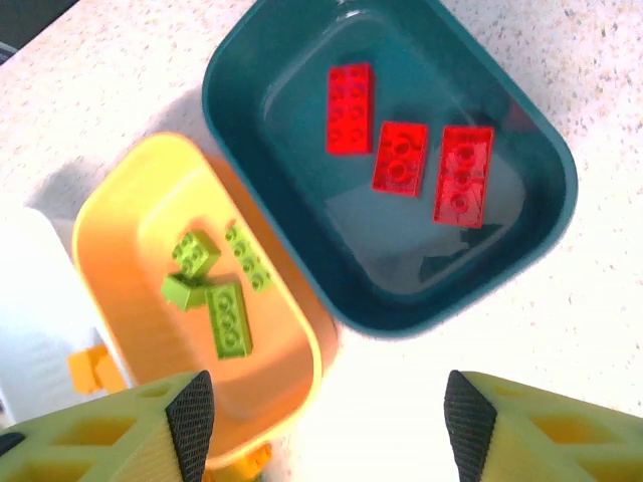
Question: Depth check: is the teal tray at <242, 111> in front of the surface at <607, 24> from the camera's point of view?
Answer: no

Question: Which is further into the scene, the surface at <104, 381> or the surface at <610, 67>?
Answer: surface at <104, 381>

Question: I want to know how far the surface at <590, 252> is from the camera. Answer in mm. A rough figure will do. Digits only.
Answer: 254

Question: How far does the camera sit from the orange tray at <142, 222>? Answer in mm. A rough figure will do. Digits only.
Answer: 386

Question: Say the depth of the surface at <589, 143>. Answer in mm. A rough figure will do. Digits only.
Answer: 253

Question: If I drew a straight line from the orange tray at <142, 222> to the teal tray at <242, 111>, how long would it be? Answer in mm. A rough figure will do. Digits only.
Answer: 156

